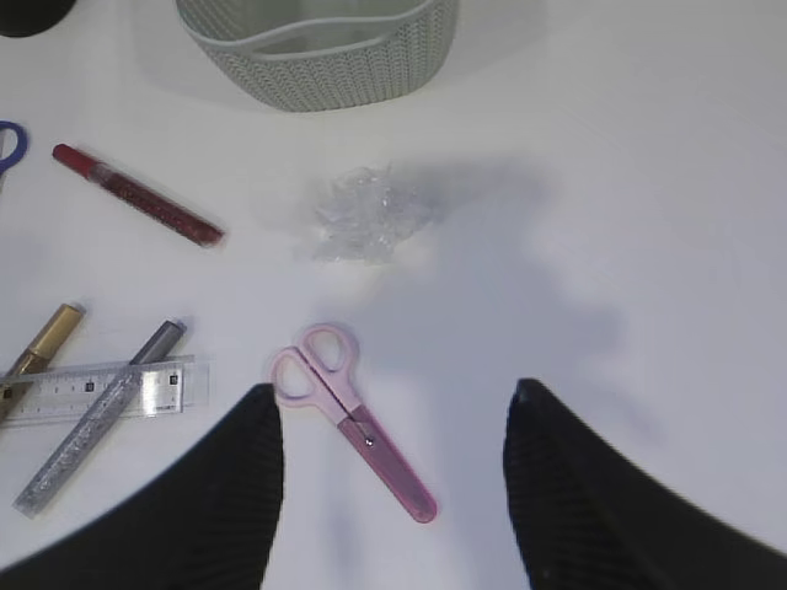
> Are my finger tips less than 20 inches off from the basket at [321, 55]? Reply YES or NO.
YES
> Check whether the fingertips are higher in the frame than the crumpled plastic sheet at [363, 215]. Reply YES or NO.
NO.
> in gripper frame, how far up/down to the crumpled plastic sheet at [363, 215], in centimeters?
You'd move 4.9 centimeters down.
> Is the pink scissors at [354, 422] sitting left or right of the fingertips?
Hmm, left.
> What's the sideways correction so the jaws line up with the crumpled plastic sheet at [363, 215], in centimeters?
That's 1.2 centimeters left.
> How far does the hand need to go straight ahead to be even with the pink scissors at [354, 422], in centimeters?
17.0 centimeters along the approach axis.
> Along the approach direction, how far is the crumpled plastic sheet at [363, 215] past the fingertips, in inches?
Roughly 10.0 inches ahead of the tips.
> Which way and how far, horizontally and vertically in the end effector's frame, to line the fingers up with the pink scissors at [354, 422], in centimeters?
Shift 1.7 centimeters left and 14.0 centimeters down.
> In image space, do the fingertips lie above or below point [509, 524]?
The fingertips appear above point [509, 524] in the picture.
